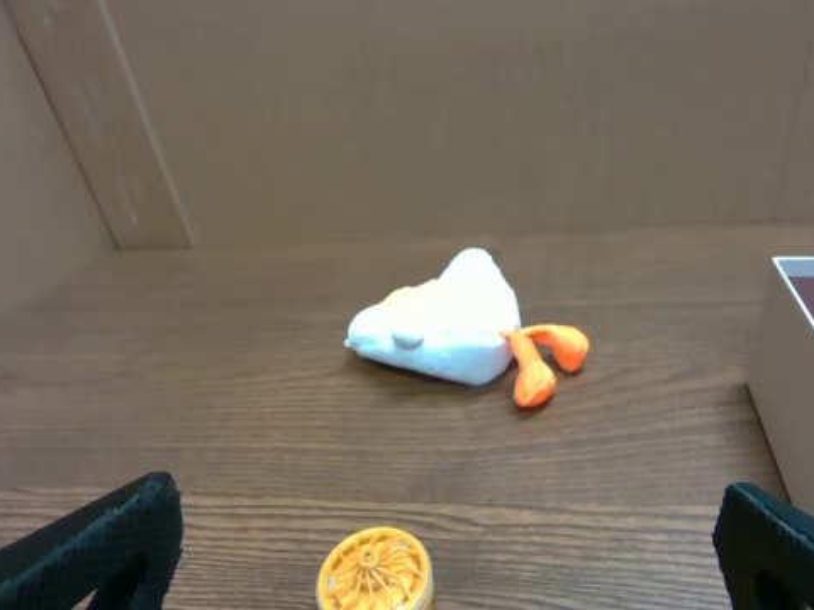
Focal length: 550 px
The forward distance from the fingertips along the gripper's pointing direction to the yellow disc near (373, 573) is 95 millimeters.
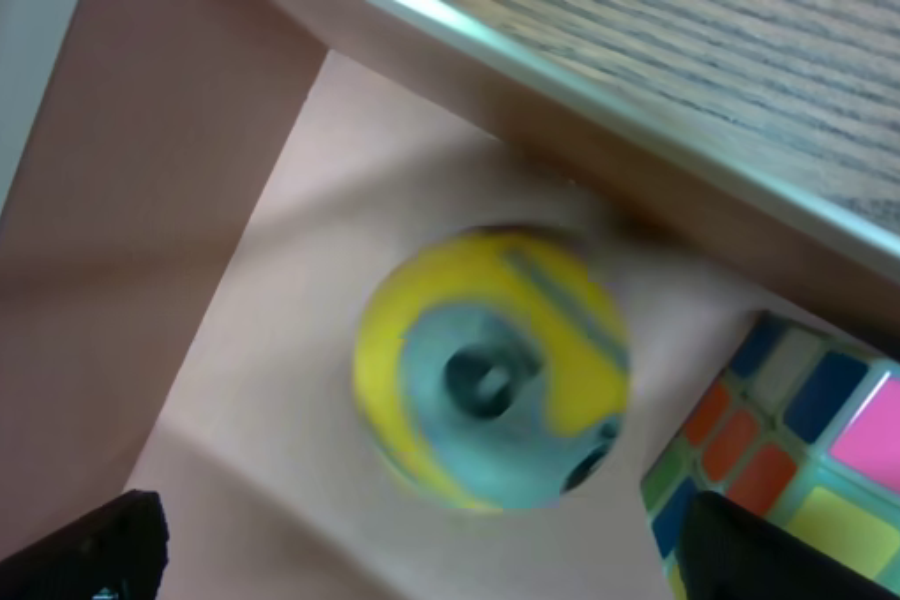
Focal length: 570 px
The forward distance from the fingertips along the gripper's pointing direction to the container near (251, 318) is 83 millimeters.
